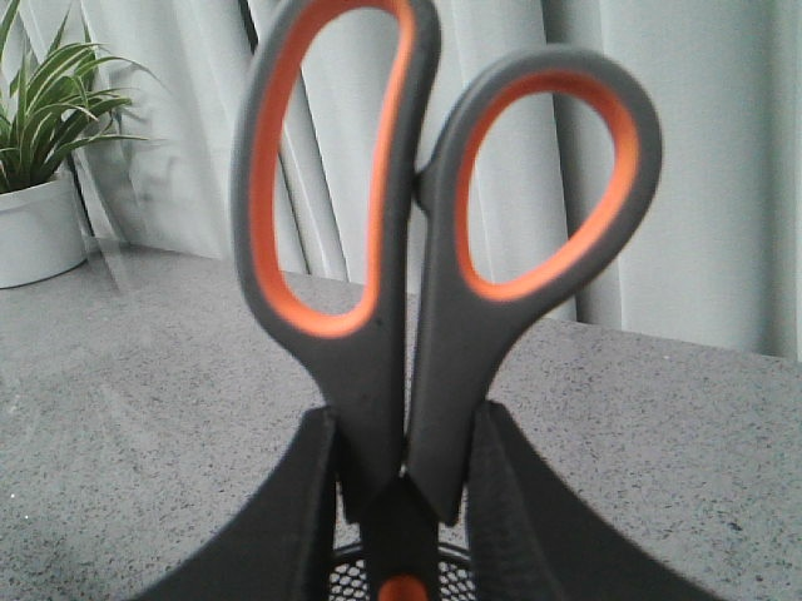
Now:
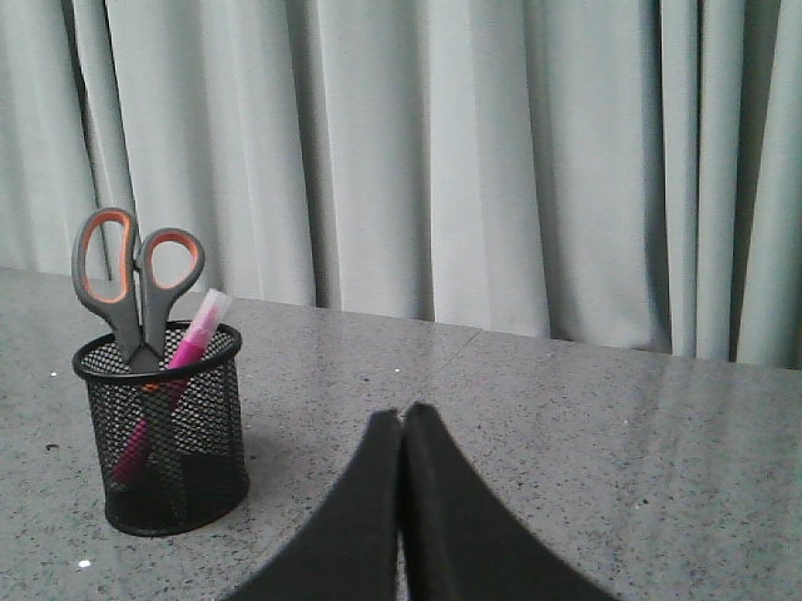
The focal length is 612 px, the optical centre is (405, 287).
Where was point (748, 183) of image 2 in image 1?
out of view
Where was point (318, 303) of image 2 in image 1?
[578, 320]
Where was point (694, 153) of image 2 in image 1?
out of view
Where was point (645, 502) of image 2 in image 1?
out of view
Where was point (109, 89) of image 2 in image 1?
hidden
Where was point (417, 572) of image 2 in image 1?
on the gripper
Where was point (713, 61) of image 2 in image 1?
out of view
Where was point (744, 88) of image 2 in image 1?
out of view
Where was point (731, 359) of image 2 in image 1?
out of view
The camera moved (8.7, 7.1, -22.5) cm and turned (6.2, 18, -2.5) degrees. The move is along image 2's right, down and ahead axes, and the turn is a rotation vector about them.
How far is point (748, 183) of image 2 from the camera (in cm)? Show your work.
Match in image 1: out of view, so can't triangulate
Estimated depth ≈ 56.6 cm
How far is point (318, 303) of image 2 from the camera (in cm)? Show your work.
Match in image 1: (578, 320)
Lens distortion: small
Without the rotation = (578, 320) rotated by (-6.2, -18, 2.5) degrees = (379, 388)
Disparity in y = 388 - 303 = 85 px
Pixels from centre = 388 - 287 = 101 px
Depth = (focal length × move down - pixels from centre × move ahead) / disparity = (612 × 7.1 - 101 × (-22.5)) / 85 = (4345.2 - (-2272.5)) / 85 = 6617.7 / 85 = 77.9 cm
